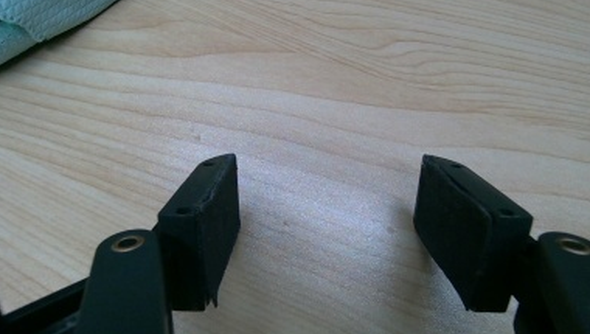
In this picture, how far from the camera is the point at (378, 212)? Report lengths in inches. 4 in.
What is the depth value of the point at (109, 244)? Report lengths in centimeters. 6 cm.
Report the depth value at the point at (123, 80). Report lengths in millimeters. 138 mm.
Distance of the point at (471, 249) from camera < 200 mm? Yes.
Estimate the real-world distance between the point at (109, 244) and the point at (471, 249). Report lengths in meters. 0.07 m.
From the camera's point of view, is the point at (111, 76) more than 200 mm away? No.
